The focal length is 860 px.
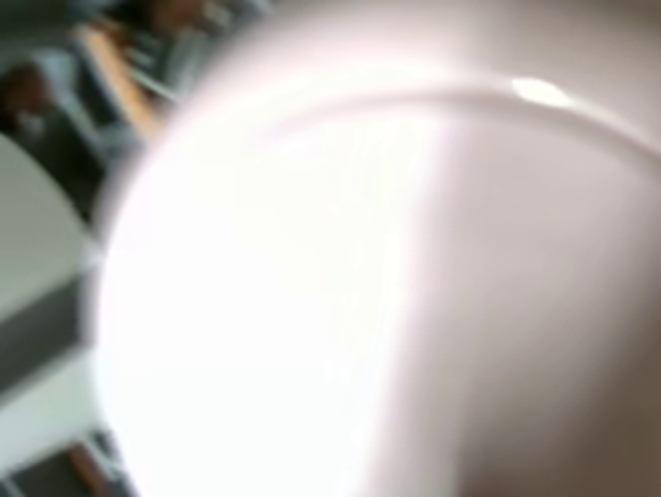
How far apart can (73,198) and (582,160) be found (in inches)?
5.18

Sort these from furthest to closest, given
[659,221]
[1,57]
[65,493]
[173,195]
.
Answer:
[65,493] > [1,57] > [173,195] > [659,221]

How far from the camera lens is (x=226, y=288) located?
3.88 inches

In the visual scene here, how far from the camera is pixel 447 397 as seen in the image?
8.9 cm

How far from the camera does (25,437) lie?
0.586 ft

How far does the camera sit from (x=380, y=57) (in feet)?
0.277

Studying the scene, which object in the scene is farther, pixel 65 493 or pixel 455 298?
pixel 65 493

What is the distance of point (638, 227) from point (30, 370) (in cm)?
10.4

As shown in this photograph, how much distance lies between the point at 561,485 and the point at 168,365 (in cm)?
4.7

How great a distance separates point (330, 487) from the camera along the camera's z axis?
0.098 metres

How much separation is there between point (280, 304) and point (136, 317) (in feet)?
0.065

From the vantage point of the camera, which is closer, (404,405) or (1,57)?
(404,405)

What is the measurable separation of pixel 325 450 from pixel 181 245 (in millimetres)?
28

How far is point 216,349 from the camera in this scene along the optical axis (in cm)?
10.1

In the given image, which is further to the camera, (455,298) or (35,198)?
(35,198)

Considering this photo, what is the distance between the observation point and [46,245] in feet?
0.575

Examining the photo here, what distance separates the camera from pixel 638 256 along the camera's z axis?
0.258 feet

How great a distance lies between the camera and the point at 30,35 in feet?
0.563

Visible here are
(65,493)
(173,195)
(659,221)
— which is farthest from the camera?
(65,493)

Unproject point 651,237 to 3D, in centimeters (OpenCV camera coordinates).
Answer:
(3.0, -0.1, 7.8)

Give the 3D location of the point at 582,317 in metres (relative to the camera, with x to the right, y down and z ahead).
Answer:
(0.025, 0.007, 0.082)

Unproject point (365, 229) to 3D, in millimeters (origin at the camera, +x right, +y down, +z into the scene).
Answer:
(4, -2, 89)
